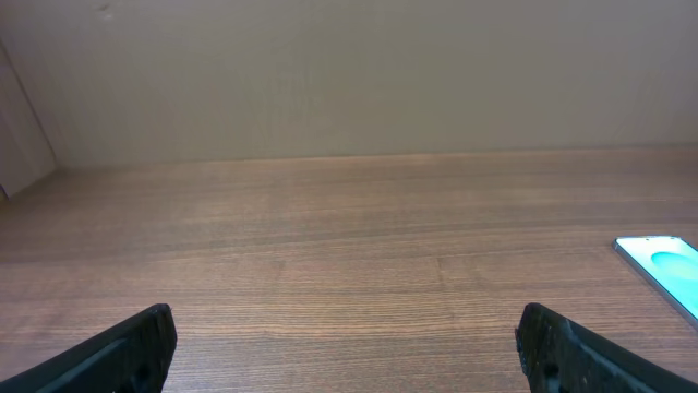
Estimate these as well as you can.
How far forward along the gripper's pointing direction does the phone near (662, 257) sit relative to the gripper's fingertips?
0.223 meters
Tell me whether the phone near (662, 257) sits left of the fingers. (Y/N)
N
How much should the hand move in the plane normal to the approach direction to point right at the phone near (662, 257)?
right by 0.318 meters, then down by 0.138 meters
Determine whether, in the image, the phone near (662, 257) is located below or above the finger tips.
above
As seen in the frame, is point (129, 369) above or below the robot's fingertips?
below
